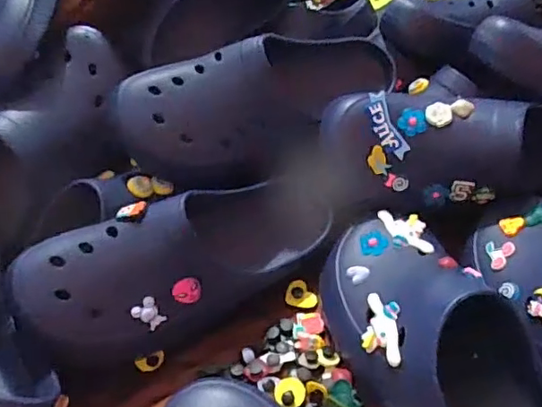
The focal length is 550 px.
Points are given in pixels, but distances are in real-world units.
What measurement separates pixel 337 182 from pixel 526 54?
24.2 cm

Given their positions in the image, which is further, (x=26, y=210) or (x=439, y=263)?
(x=26, y=210)

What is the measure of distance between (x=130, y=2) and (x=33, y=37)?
0.135 metres

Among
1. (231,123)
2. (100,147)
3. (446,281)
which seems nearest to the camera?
(446,281)

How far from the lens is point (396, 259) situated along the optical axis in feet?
1.532

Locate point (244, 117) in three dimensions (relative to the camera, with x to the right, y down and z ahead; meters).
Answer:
(-0.026, -0.082, 0.526)

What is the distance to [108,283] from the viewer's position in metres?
0.435

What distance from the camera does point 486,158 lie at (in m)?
0.482

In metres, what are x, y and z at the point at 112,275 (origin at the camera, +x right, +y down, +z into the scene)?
(-0.124, 0.057, 0.434)

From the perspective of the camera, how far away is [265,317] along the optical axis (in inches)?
19.07

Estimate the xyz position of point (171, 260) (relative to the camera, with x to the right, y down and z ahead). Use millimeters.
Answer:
(-79, 45, 436)

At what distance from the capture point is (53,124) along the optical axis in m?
0.541

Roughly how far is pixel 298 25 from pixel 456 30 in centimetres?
17.6

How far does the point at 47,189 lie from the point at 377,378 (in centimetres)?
35.9

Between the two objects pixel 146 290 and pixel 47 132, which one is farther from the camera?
pixel 47 132

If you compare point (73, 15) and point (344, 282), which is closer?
point (344, 282)

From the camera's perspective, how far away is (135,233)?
1.432 feet

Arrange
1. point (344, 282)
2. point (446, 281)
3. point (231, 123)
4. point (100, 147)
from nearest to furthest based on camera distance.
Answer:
point (446, 281)
point (344, 282)
point (231, 123)
point (100, 147)

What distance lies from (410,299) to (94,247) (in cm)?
24.9

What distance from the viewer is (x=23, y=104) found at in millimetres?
523

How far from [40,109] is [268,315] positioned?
292 millimetres

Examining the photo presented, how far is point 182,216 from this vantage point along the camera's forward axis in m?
0.430

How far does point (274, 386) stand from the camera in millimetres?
450
